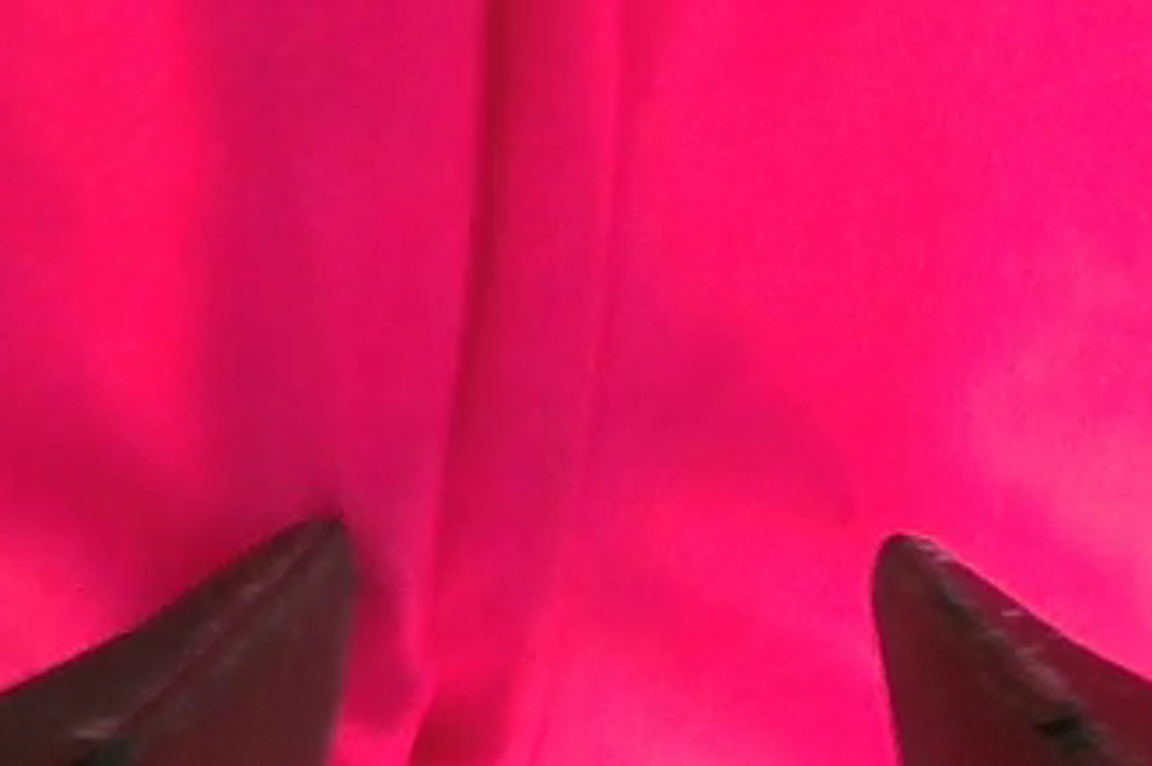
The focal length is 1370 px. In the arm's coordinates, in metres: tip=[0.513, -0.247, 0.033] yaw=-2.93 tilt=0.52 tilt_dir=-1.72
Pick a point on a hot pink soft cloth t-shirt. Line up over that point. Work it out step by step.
Hot pink soft cloth t-shirt: at (579, 64)
Where the gripper would land: (605, 554)
Gap right in the image ≈ -0.003 m
Gap up in the image ≈ 0.054 m
Image right, in the arm's axes = (cos(yaw), sin(yaw)) = (cos(-2.93), sin(-2.93)) = (-0.978, -0.210)
Image up, in the arm's axes = (-sin(yaw), cos(yaw)) = (0.210, -0.978)
Move = gap right × image right + gap up × image up = -0.003 × (-0.978, -0.210) + 0.054 × (0.210, -0.978) = (0.014, -0.052) m
Goal = tip + move = (0.513, -0.247) + (0.014, -0.052) = (0.527, -0.299) m
Length of the move = √(0.014² + (-0.052)²) = 0.054 m
Lined up before the move (within 0.02 m)? 0.054 ≥ 0.02, so no
